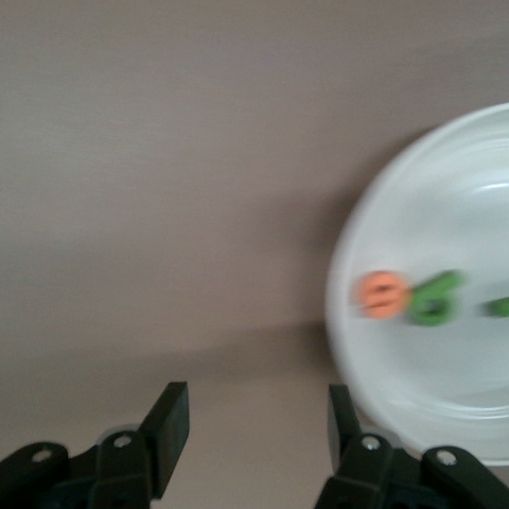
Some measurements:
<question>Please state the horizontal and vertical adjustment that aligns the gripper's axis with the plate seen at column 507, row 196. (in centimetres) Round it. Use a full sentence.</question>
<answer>It's 13cm to the right and 8cm up in the gripper's frame.</answer>
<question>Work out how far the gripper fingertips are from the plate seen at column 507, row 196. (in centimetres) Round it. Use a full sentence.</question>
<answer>The Euclidean distance from the gripper fingertips to the plate seen at column 507, row 196 is 17cm.</answer>
